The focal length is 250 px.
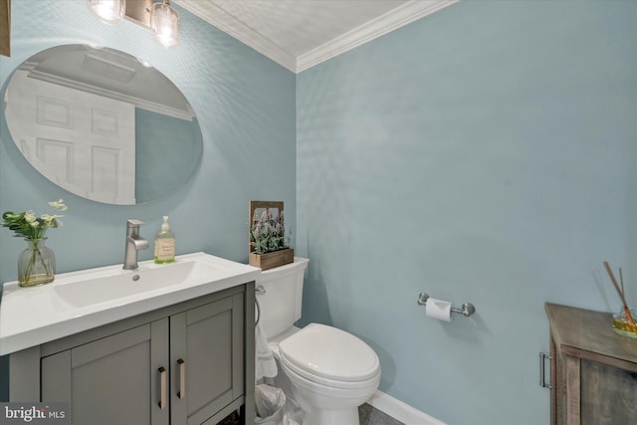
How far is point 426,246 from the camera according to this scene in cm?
145

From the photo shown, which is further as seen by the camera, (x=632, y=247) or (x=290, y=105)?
(x=290, y=105)

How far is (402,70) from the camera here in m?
1.52

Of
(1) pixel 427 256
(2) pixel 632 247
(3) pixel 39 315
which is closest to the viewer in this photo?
(3) pixel 39 315

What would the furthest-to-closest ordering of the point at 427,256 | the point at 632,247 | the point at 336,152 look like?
the point at 336,152
the point at 427,256
the point at 632,247

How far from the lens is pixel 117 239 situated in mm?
1168

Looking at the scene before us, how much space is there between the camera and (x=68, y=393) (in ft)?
2.18

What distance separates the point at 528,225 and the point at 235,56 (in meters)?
1.90

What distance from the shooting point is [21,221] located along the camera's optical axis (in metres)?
0.84

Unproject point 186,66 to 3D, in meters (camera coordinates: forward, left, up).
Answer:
(1.40, 0.73, 0.80)

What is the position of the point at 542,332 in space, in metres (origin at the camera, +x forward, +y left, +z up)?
(1.13, -1.00, -0.54)

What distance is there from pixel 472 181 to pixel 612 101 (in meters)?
0.55

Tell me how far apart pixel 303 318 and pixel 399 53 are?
6.48ft

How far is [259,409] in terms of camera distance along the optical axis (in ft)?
4.61

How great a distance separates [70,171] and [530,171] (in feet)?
6.51

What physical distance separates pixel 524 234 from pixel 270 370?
141 centimetres

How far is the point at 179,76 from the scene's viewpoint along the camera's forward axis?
4.48 ft

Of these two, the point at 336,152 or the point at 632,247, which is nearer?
the point at 632,247

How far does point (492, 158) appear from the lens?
4.10 feet

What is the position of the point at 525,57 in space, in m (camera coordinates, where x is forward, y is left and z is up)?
(1.17, -0.95, 0.71)

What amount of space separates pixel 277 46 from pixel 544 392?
2.50 m

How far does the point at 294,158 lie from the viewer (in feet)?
6.72

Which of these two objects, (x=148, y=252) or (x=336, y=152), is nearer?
(x=148, y=252)
